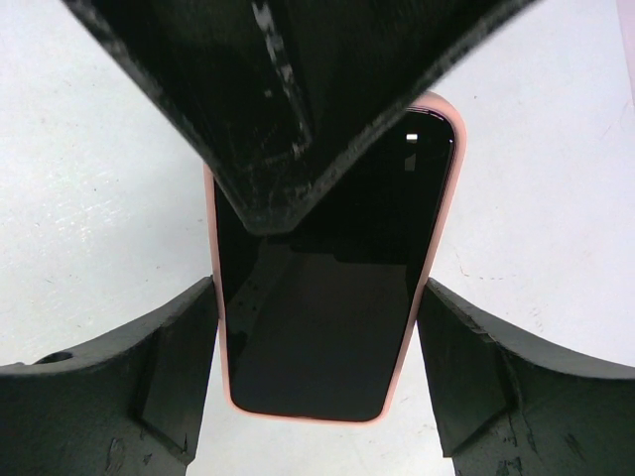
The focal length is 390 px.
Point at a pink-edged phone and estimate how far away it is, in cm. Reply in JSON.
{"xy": [318, 299], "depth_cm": 14.0}
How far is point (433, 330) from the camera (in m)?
0.125
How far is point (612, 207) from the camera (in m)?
0.445
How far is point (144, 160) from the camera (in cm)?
23.9
